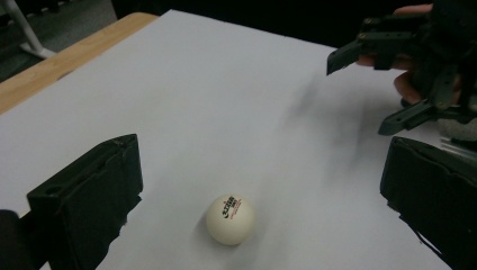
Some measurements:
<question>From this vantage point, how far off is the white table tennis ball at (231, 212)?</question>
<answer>around 18.7 centimetres</answer>
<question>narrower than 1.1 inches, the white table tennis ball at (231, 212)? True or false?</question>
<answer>false</answer>
